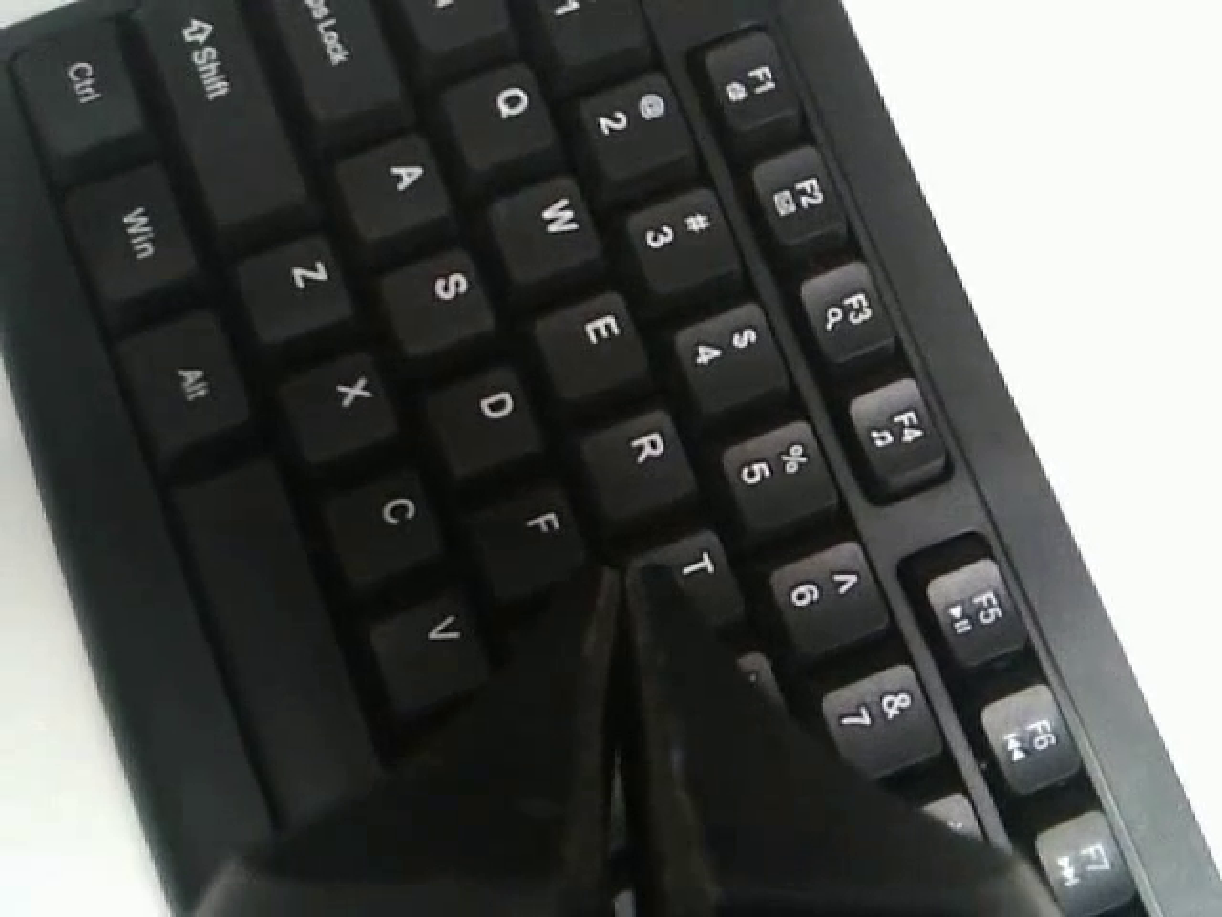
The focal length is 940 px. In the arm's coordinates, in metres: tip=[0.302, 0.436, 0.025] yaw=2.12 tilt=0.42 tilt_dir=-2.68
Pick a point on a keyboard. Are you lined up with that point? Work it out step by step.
Keyboard: pixel (440, 289)
Spot straight below the gripper: (613, 660)
Gap right in the picture ≈ -0.027 m
Gap up in the picture ≈ 0.054 m
Picture right, in the arm's axes = (cos(yaw), sin(yaw)) = (cos(2.12), sin(2.12)) = (-0.522, 0.853)
Picture up, in the arm's axes = (-sin(yaw), cos(yaw)) = (-0.853, -0.522)
Move = gap right × picture right + gap up × picture up = -0.027 × (-0.522, 0.853) + 0.054 × (-0.853, -0.522) = (-0.032, -0.051) m
New position = tip + move = (0.302, 0.436) + (-0.032, -0.051) = (0.270, 0.385) m
Distance to move = √((-0.032)² + (-0.051)²) = 0.060 m
Lined up (within 0.02 m)? 0.060 ≥ 0.02, so no
